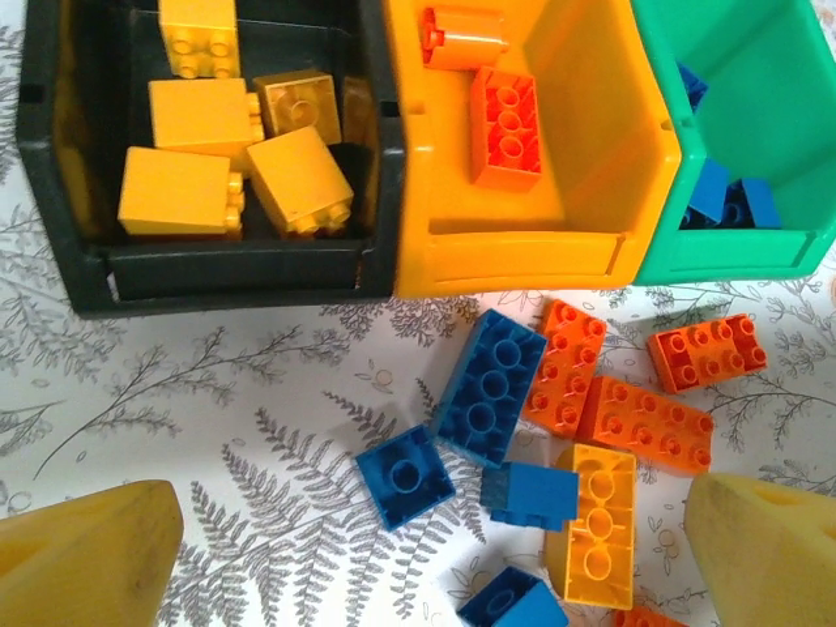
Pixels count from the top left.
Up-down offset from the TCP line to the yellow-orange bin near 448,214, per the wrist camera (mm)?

Up by 3 mm.

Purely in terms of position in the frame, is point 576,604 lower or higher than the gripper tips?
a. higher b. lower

b

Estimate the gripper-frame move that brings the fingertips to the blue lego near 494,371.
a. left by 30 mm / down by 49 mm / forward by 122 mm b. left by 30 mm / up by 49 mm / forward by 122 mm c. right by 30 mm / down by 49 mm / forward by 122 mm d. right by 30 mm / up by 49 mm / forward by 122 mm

c

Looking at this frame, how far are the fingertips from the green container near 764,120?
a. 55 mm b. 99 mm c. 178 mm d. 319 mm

d

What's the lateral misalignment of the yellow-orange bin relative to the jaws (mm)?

Right by 11 mm.

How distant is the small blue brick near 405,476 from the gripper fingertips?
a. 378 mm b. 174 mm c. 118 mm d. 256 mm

c

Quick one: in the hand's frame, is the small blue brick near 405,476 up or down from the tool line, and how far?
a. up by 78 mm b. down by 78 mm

b

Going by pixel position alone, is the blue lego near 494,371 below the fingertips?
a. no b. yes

a

